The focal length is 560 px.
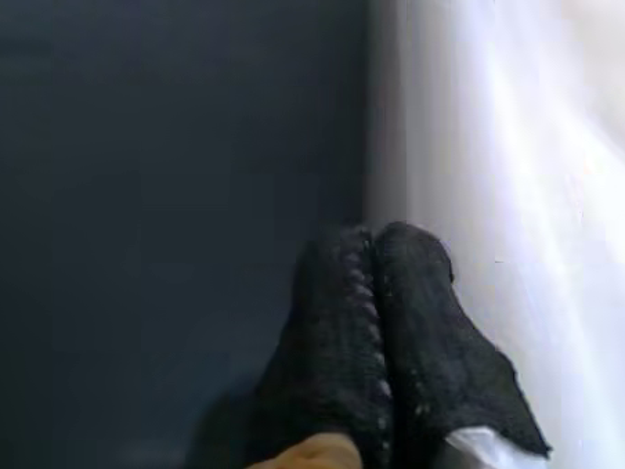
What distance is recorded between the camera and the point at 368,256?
7.7 centimetres

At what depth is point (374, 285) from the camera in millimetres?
73

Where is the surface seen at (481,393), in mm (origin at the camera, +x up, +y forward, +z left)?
(-17, 58, -18)

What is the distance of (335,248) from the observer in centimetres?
7.5

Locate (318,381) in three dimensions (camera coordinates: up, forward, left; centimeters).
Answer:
(-1.5, 5.8, -0.1)

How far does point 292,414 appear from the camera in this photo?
0.057 m

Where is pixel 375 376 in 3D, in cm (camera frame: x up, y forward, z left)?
(-1.5, 6.0, -0.7)

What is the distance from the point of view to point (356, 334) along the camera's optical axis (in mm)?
63

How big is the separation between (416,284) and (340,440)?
0.90 inches

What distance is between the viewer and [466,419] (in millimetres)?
56

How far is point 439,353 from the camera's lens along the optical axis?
0.203 ft

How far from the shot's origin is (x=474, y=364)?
0.200 ft

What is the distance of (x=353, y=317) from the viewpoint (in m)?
0.065

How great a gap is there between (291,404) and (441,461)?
0.053 ft
